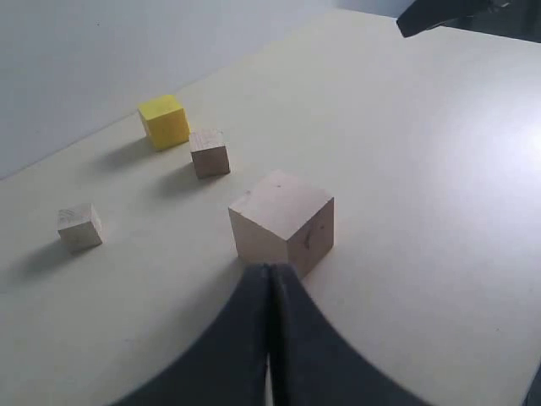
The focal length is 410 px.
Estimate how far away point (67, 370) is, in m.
0.398
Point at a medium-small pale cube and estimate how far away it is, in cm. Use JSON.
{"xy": [210, 151], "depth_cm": 57.8}
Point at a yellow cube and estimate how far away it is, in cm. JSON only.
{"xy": [164, 122], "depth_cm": 64.4}
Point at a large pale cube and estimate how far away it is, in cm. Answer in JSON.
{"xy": [281, 222], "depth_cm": 40.9}
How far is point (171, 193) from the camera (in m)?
0.584
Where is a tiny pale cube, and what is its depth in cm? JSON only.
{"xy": [79, 227], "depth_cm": 49.7}
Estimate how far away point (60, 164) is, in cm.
66.5
